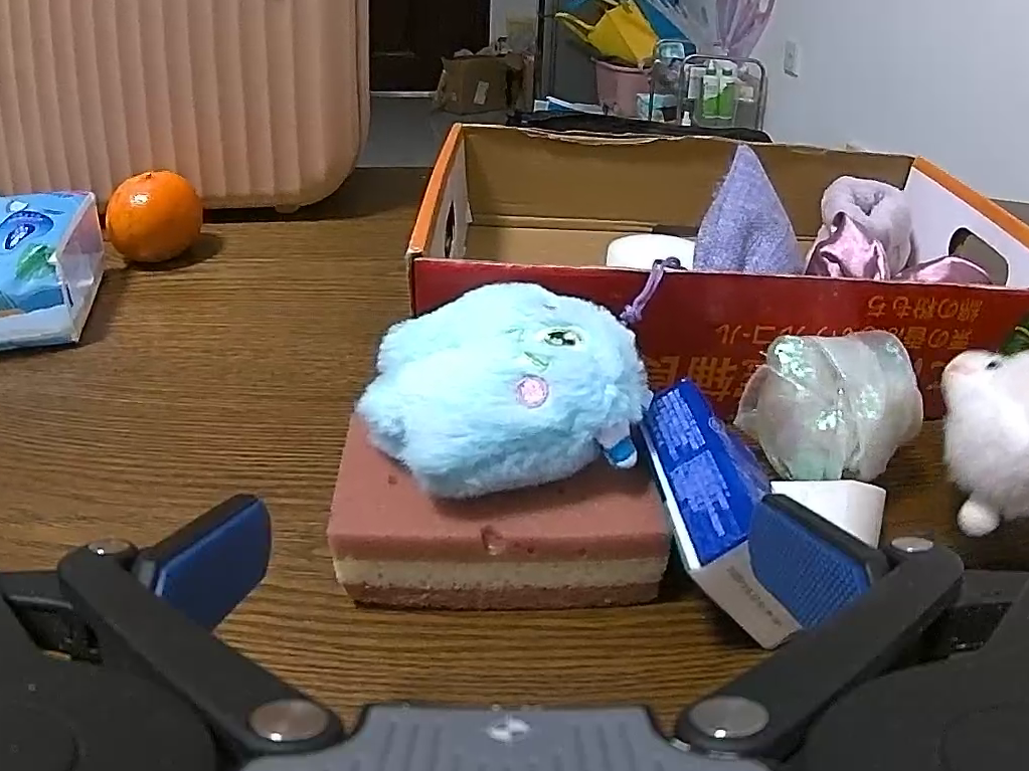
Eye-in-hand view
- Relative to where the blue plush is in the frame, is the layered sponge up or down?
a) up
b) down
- b) down
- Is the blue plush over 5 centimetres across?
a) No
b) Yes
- b) Yes
